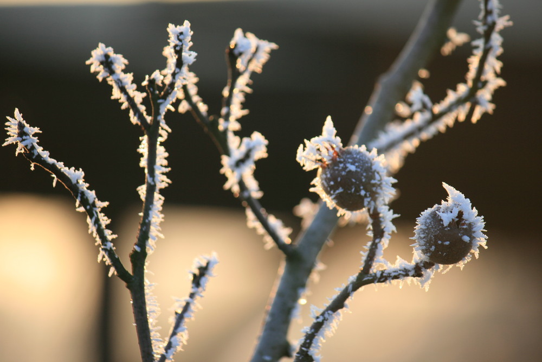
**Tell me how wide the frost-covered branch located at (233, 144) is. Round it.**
1 centimeter

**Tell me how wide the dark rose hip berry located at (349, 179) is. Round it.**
1 centimeter

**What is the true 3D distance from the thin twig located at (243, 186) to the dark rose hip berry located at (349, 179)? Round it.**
2 centimeters

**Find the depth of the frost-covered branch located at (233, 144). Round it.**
15 centimeters

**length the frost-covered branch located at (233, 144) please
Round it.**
4 centimeters

